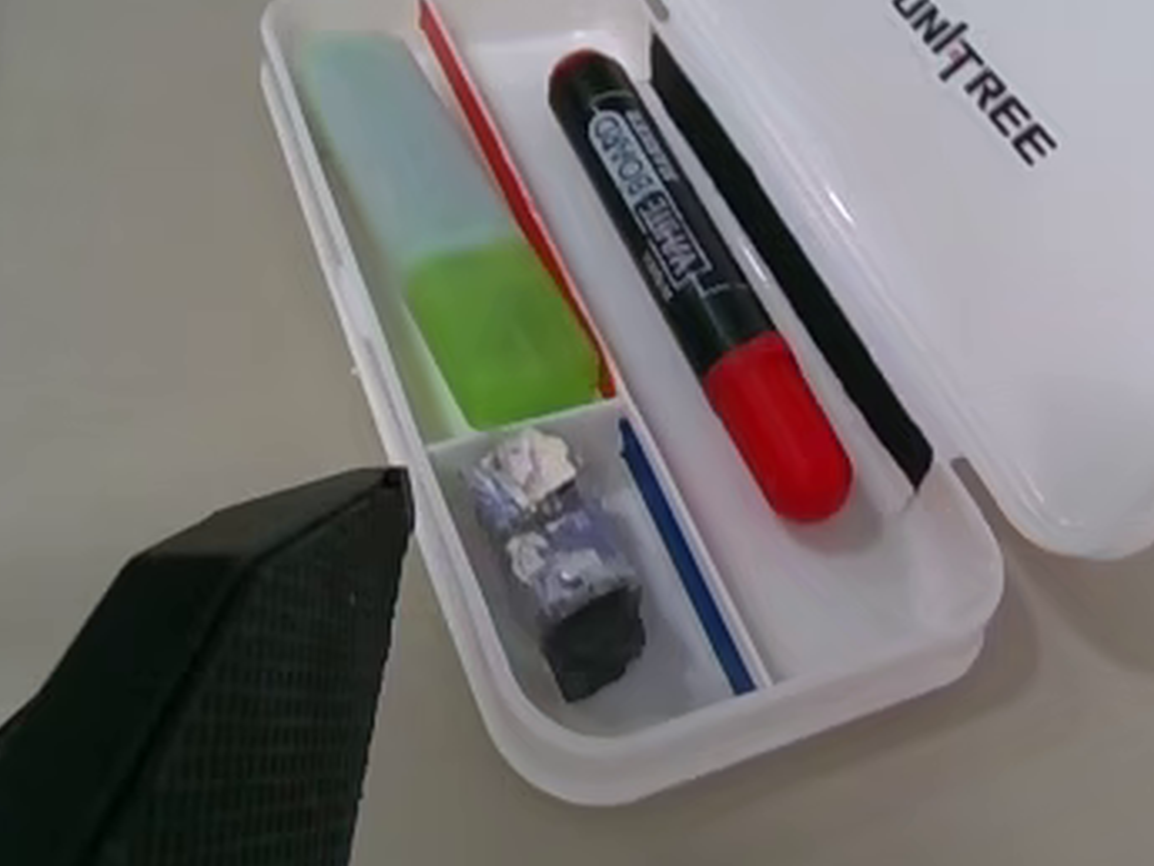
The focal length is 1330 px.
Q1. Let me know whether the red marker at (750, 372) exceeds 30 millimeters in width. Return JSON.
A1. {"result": false}

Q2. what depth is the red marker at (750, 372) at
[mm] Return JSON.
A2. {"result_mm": 244}

